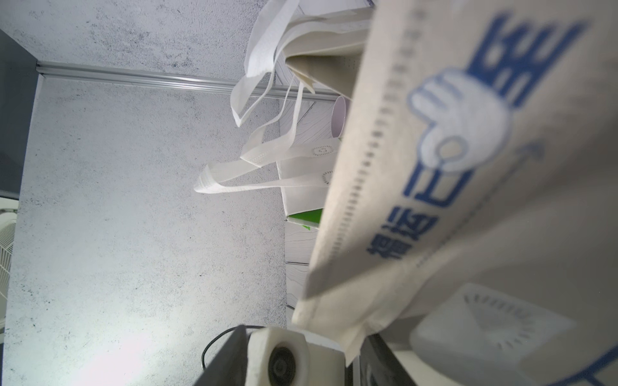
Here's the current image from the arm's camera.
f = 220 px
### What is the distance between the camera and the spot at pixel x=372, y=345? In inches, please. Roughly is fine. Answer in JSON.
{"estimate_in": 3}

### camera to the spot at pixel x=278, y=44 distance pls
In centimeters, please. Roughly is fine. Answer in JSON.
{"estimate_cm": 16}

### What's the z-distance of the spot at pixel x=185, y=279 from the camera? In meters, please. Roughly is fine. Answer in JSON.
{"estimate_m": 0.61}

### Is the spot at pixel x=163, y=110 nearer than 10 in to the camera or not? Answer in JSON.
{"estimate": false}

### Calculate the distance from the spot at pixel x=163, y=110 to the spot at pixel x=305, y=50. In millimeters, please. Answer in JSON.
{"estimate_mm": 701}

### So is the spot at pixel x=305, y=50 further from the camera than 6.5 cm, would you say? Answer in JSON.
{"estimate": true}

